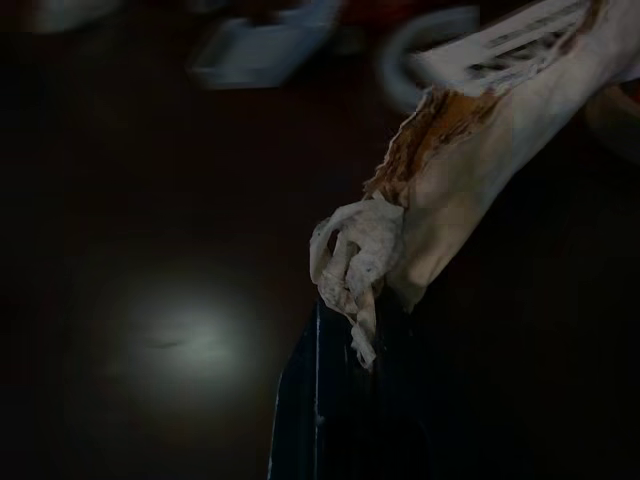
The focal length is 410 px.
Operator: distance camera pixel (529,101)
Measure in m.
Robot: 0.095m
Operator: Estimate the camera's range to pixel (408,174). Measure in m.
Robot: 0.096m
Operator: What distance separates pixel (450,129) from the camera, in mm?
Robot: 96mm
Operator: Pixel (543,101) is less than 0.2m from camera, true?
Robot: Yes
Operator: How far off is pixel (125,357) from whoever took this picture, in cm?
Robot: 15.0cm
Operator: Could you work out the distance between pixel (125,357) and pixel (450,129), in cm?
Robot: 13.6cm
